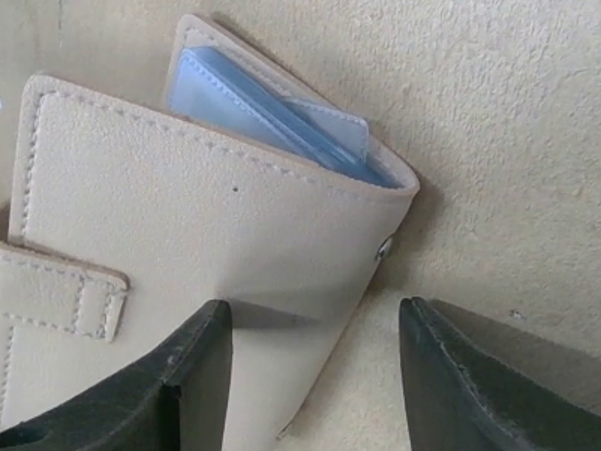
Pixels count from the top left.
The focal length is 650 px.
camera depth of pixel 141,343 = 6 in
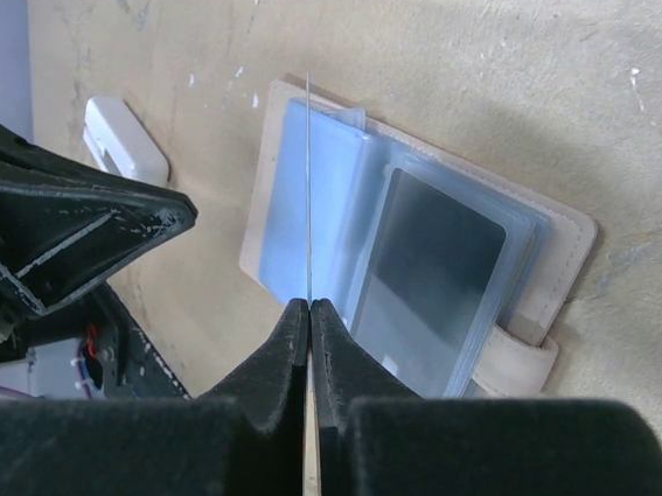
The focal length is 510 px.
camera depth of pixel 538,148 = 6 in
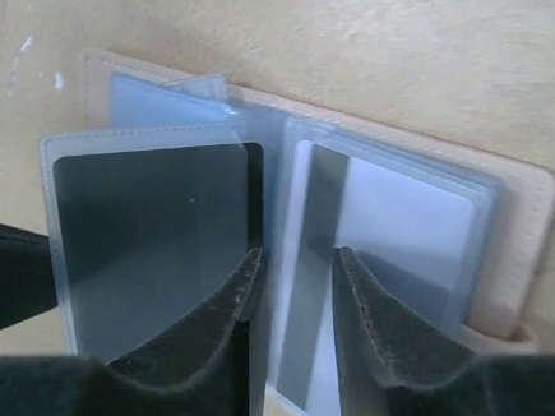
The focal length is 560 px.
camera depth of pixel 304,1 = 6 in
